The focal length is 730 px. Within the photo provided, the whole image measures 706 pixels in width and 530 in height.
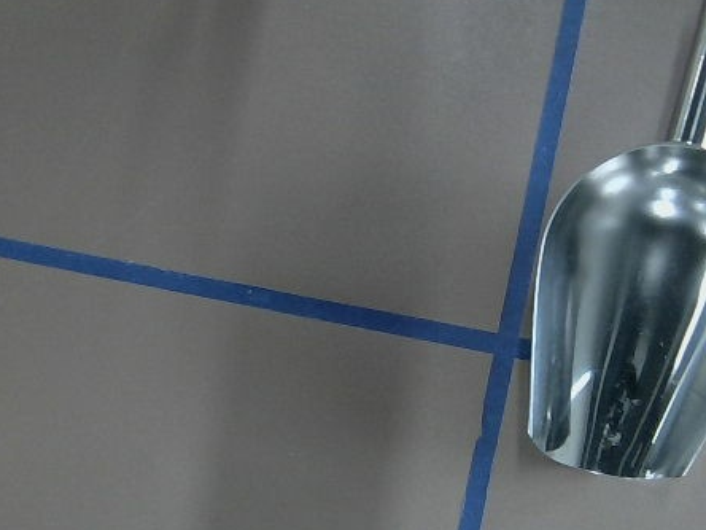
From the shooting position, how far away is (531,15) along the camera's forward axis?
13.95 inches

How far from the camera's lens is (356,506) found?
1.132ft

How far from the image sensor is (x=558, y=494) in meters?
0.333

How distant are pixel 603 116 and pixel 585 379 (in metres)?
0.124

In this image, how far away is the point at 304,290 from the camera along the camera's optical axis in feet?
1.174

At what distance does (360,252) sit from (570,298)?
0.102 meters

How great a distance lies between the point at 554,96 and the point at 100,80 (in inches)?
8.84

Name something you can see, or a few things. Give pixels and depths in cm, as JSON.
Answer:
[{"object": "metal scoop", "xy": [655, 311], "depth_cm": 30.7}]

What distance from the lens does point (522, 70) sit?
0.353 m

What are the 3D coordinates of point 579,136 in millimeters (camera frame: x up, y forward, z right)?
(61, 347, 107)

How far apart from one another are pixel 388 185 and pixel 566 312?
104 mm

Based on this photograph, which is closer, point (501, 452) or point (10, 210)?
point (501, 452)

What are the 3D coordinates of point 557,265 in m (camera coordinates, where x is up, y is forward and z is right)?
(0.000, 0.310, 0.087)

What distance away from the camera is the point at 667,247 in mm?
304

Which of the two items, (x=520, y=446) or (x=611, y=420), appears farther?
(x=520, y=446)

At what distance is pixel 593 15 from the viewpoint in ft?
1.149

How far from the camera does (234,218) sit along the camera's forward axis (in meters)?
0.365
